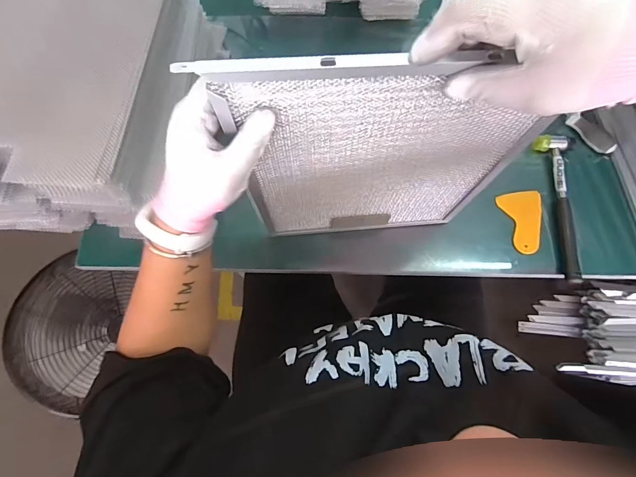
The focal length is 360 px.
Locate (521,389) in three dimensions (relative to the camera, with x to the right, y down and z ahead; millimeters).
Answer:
(159, 118, 280)

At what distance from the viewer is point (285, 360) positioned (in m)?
0.353

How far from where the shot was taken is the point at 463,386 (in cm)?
30.0

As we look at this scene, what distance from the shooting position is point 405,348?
13.36 inches

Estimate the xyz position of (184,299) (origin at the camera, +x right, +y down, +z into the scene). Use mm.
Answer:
(-133, 60, 356)

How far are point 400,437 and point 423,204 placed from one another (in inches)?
12.59

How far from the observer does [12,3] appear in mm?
490

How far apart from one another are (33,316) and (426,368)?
0.934m

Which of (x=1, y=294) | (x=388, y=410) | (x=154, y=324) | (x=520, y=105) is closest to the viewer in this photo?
(x=520, y=105)

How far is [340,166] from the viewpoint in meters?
0.370

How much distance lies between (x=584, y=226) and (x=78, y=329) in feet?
3.739

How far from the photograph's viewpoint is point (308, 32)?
2.331 feet

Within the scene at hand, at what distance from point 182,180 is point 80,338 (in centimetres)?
81.5

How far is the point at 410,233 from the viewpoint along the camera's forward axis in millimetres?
577

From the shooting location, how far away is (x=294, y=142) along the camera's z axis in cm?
31.9

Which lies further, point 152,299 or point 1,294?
point 1,294

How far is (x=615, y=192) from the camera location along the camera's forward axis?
1.957 feet

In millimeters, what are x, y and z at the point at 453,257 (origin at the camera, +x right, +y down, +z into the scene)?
(214, 31, 566)

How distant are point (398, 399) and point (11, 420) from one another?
1.748 meters

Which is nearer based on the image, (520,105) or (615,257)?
(520,105)

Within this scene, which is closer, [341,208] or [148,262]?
[148,262]

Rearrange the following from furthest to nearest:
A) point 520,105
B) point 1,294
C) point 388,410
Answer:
1. point 1,294
2. point 388,410
3. point 520,105

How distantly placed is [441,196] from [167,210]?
0.339m
